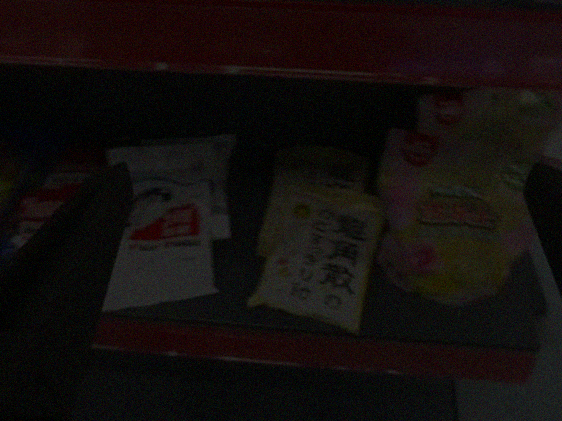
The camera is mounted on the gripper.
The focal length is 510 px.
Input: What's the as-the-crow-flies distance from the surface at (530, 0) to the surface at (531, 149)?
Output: 12.8in
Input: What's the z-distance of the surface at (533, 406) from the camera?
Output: 39.7in
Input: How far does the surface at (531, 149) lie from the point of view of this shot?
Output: 21.4in
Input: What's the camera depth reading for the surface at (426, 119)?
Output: 21.7in
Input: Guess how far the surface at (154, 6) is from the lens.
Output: 10.6in
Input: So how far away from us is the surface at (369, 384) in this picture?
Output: 38.0in
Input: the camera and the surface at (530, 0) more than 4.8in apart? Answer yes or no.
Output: yes
